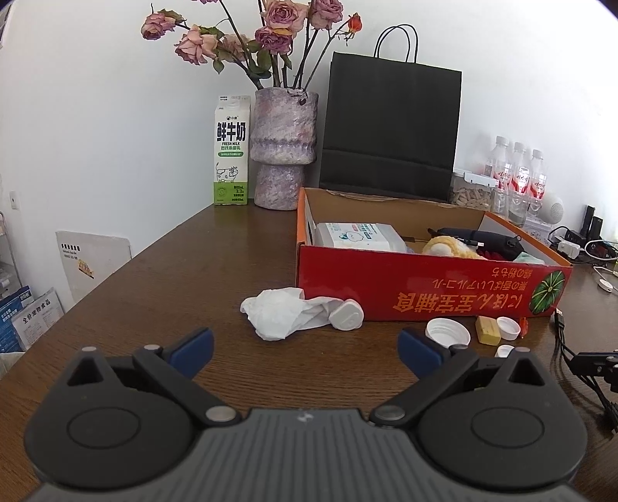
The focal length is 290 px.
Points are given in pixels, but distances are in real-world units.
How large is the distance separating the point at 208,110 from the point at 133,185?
0.317m

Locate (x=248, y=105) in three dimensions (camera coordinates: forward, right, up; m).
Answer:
(0.527, -0.119, 0.315)

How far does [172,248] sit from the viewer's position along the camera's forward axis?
379mm

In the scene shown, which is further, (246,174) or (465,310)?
(246,174)

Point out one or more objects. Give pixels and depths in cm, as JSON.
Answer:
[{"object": "crumpled tissue", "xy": [276, 314], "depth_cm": 21.8}, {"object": "black pouch", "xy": [479, 238], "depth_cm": 35.0}, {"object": "milk carton", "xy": [230, 150], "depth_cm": 54.7}, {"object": "white lid", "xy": [346, 316], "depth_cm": 23.7}, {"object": "white packet", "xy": [357, 235], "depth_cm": 28.8}, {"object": "black bag", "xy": [391, 123], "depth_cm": 48.3}]

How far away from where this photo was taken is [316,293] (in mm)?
243

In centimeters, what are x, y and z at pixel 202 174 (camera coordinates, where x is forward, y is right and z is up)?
(67.5, -26.3, 21.3)

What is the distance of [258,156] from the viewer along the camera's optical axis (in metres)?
0.528

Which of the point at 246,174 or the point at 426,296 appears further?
the point at 246,174

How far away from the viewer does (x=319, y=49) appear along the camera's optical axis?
20.41 inches

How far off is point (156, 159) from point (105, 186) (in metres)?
0.228

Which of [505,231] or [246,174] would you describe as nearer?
[505,231]

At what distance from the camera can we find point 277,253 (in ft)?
1.271

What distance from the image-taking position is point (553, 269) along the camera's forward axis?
9.23 inches

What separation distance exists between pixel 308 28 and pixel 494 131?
492 mm

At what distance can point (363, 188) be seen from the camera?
53.6 cm

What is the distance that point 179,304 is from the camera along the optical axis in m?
0.262

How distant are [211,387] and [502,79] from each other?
32.30 inches
